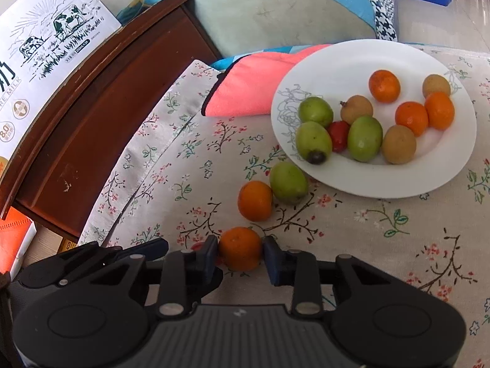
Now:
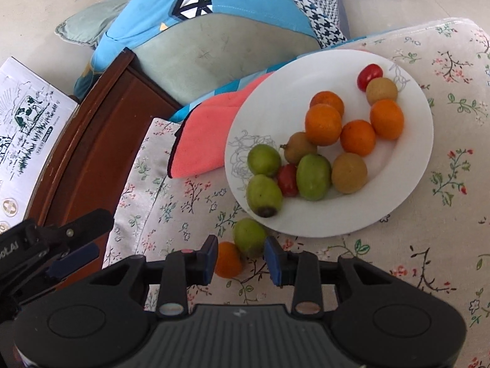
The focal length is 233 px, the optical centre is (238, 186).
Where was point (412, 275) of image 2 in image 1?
[443, 256]
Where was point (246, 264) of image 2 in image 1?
[274, 212]
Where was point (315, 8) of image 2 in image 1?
[380, 6]
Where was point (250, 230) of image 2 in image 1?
[293, 172]
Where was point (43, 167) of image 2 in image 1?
[70, 74]
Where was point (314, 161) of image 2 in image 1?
[371, 122]
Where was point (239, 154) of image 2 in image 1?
[288, 103]
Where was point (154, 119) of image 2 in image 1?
[195, 60]
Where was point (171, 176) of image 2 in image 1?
[204, 113]
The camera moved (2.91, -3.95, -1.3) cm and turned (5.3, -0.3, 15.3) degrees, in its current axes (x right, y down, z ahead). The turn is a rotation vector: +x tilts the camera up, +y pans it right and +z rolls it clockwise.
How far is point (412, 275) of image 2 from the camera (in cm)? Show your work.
Same point in image 1: (443, 256)
Lens distortion: too large to triangulate
Depth: about 11.0 cm
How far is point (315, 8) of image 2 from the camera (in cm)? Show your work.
Same point in image 1: (380, 6)
Lens distortion: too large to triangulate
Depth: about 30.2 cm
